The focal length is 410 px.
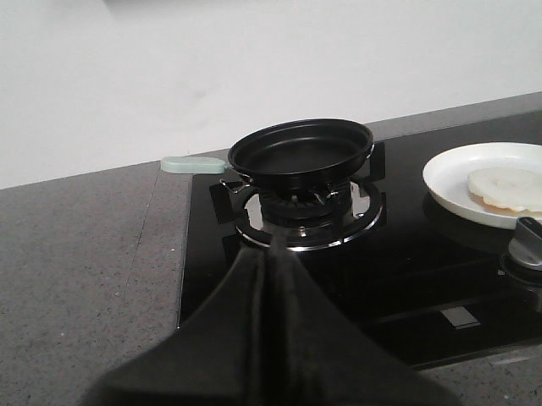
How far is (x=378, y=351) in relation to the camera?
0.225 ft

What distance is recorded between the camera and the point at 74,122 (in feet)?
2.271

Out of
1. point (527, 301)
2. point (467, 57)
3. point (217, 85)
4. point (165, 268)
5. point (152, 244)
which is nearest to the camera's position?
point (527, 301)

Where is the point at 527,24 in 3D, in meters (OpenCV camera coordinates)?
(0.451, -0.283, 0.737)

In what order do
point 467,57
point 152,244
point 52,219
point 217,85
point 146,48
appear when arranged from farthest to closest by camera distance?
point 467,57, point 217,85, point 146,48, point 52,219, point 152,244

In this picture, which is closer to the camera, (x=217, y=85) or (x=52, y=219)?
(x=52, y=219)

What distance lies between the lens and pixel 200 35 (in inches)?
26.08

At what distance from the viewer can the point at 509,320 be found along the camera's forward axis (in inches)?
12.62

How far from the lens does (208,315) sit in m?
0.081

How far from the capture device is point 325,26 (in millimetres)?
685

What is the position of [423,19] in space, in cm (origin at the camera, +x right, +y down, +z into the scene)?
(25.5, -27.9, 70.5)

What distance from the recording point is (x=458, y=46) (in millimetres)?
735

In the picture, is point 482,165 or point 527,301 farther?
point 482,165

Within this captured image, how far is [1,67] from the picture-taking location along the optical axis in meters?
0.637

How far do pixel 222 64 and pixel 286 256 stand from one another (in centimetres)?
62.4

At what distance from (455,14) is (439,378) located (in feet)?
2.038

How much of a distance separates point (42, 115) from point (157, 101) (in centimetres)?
18.3

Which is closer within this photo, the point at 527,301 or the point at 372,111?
the point at 527,301

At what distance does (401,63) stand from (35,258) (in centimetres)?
63.9

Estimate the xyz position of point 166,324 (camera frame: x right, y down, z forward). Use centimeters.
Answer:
(-9.5, 12.6, 37.5)

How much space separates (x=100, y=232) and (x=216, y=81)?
1.017 feet

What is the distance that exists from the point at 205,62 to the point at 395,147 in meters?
0.335

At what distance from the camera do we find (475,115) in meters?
0.732
